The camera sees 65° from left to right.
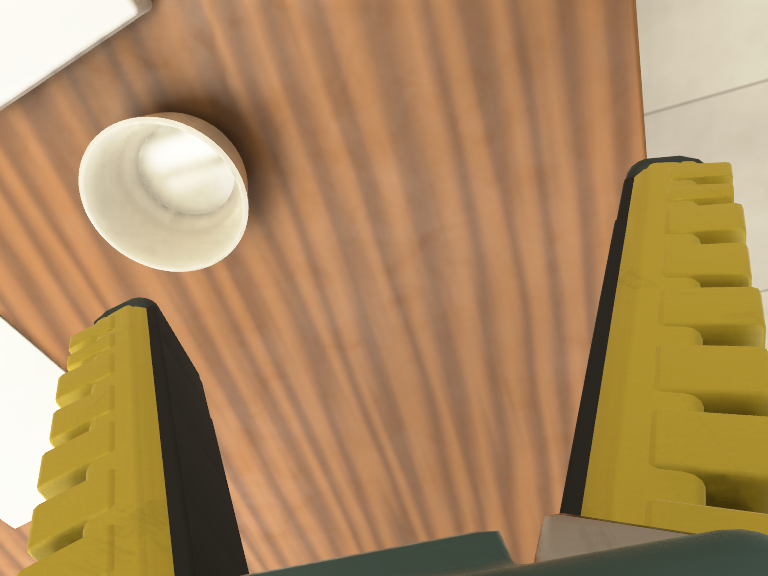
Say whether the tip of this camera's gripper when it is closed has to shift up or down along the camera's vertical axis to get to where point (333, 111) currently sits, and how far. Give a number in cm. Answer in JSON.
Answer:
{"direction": "up", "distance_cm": 11.3}

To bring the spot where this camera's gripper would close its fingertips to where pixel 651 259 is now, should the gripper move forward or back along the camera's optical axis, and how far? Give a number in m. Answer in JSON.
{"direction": "back", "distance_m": 0.047}

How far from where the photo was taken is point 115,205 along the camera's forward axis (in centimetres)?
38.3

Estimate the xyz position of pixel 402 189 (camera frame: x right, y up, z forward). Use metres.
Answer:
(0.013, 0.068, 0.415)

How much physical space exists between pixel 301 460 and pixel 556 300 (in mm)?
276

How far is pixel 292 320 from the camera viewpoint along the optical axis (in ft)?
1.55

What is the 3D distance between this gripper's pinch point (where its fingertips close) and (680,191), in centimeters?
6.4

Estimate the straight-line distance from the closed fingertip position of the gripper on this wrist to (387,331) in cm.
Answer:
34.0

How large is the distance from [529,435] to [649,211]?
0.47 metres

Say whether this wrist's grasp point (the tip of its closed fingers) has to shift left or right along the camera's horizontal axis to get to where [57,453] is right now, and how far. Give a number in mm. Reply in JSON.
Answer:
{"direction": "left", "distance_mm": 54}

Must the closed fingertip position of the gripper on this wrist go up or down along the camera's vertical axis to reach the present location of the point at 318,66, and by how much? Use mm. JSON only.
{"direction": "up", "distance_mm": 137}

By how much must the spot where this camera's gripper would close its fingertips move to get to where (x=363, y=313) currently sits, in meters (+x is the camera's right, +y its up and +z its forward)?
(-0.018, -0.021, 0.329)

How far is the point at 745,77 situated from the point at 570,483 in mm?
1322

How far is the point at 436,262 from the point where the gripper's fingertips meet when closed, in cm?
30.8

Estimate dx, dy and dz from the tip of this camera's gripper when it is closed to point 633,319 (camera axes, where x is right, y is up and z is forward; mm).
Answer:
(33, -5, -57)

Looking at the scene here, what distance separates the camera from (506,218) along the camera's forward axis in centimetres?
42.7

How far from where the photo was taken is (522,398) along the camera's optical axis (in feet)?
1.70

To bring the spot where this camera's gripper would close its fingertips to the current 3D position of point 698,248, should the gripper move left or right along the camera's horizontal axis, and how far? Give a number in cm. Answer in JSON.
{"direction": "right", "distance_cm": 4.7}

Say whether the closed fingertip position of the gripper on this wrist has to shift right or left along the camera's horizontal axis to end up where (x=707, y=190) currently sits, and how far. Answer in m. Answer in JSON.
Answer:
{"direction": "right", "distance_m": 0.055}

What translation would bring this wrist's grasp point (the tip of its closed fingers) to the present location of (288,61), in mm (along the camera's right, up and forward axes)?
(-61, 140, 229)
